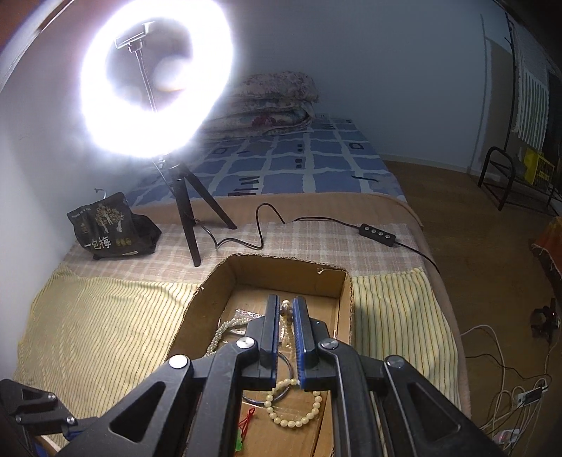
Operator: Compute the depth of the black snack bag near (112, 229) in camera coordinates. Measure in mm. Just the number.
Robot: 364
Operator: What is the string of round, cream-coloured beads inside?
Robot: The string of beads is inside an open cardboard box.
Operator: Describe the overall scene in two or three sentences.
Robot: A robot gripper with dark jaws reaches over an open cardboard box holding beaded jewellery, set on a striped yellowish cloth. A bright ring light on a black tripod stands behind it, near a black bag and a cable with a small inline controller. In the background are a bed with a blue patterned cover, a brown floor and a pale wall.
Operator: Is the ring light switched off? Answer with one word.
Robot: No
